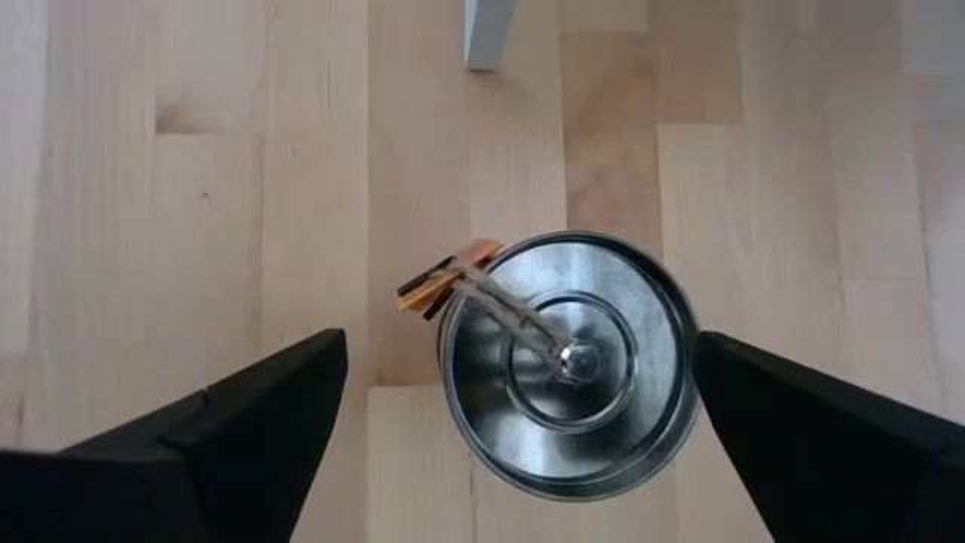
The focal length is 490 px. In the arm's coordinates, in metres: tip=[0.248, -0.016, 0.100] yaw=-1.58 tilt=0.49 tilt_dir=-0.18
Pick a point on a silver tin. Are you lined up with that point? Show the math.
Silver tin: at (578, 439)
Where the gripper would land: (514, 349)
Offset right in the image ≈ 0.017 m
Offset up in the image ≈ -0.024 m
Image right, in the arm's axes = (cos(yaw), sin(yaw)) = (cos(-1.58), sin(-1.58)) = (-0.009, -1.000)
Image up, in the arm's axes = (-sin(yaw), cos(yaw)) = (1.000, -0.009)
Move = offset right × image right + offset up × image up = 0.017 × (-0.009, -1.000) + (-0.024) × (1.000, -0.009) = (-0.024, -0.017) m
Target = tip + move = (0.248, -0.016) + (-0.024, -0.017) = (0.224, -0.033) m
Distance to move = √((-0.024)² + (-0.017)²) = 0.029 m
Lined up (within 0.02 m)? 0.029 ≥ 0.02, so no
